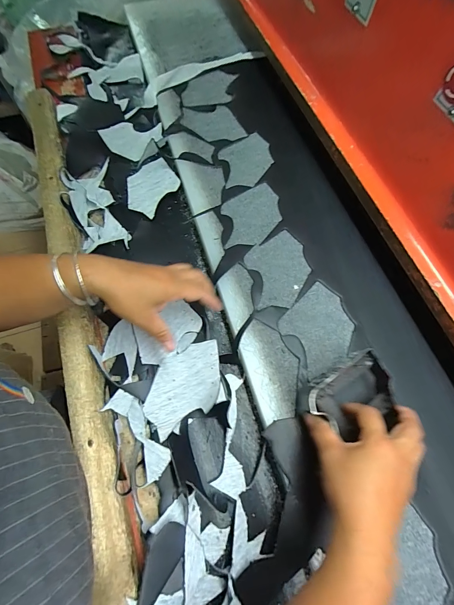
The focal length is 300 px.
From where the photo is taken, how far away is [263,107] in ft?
1.985

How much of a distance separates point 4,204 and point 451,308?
1.553 meters

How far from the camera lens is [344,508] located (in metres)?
0.259

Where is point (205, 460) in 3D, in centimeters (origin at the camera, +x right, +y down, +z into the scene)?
(-2.8, 20.6, 38.8)

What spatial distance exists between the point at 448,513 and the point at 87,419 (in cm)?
44.1

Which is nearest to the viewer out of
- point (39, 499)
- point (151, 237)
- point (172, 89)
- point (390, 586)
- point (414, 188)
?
point (39, 499)

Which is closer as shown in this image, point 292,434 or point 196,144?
point 292,434

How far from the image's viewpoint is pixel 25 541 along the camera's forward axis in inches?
7.27

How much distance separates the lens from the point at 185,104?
598 millimetres

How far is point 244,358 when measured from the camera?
41.3 centimetres

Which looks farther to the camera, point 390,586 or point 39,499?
point 390,586

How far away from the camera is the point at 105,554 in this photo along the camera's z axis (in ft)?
1.010

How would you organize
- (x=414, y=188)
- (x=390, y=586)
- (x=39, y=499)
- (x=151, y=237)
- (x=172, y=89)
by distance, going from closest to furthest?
(x=39, y=499)
(x=390, y=586)
(x=414, y=188)
(x=151, y=237)
(x=172, y=89)

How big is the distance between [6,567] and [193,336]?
0.309 meters

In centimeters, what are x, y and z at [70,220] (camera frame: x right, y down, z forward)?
(-24.9, -13.1, 47.5)

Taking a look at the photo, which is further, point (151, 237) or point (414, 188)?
point (151, 237)

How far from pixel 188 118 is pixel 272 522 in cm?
67.3

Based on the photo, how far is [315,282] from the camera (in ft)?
1.499

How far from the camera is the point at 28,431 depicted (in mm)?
224

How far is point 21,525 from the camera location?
0.187 m

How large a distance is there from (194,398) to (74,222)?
0.337m

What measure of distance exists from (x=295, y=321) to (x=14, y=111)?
62.12 inches

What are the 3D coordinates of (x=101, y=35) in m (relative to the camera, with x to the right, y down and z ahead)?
(-0.280, -0.595, 0.664)
